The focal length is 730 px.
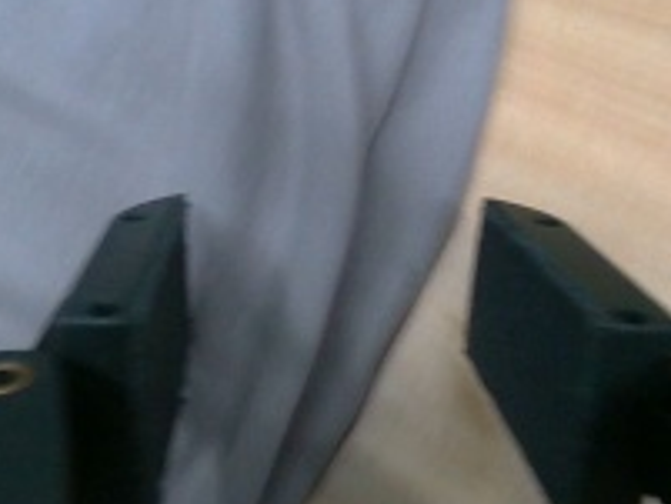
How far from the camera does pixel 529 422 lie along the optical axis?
8.3 cm

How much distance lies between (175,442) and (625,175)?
9.2 cm

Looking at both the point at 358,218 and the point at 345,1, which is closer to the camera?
the point at 358,218

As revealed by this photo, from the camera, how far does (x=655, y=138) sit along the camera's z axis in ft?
0.451

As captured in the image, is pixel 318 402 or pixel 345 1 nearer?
pixel 318 402

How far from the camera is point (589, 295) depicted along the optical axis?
0.076 meters

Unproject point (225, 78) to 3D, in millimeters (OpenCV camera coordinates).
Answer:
(-19, -30, 123)

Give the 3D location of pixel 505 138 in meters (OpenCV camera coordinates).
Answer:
(0.030, -0.020, 0.134)

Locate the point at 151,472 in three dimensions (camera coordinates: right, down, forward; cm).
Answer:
(-1.9, 2.3, 7.4)

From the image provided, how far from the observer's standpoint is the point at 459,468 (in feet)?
0.362

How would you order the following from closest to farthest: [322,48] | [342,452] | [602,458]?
1. [602,458]
2. [342,452]
3. [322,48]

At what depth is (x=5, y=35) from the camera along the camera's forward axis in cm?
13.7

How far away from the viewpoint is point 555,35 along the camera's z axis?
0.148 meters

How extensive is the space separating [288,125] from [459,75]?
0.031 metres

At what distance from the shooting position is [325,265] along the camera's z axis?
9.8cm

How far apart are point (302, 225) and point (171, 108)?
0.124 feet

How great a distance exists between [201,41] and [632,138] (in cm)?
8.1

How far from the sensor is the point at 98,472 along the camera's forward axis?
0.235 ft

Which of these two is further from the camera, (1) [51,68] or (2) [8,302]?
(1) [51,68]

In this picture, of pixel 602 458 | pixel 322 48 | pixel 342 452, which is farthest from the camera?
pixel 322 48

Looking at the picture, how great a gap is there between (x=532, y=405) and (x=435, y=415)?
1.21 inches

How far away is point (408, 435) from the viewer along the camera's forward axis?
11.0 cm

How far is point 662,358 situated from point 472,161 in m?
0.048
